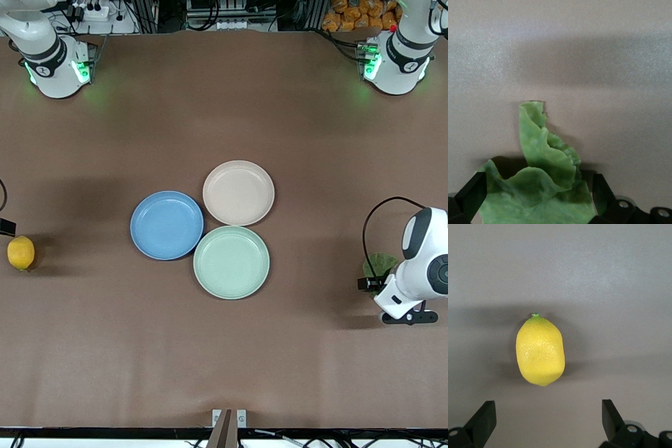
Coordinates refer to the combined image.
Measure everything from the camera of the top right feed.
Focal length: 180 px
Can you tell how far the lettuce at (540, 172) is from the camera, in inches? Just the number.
4.8

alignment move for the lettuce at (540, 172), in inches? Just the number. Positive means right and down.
(0.1, -1.0)

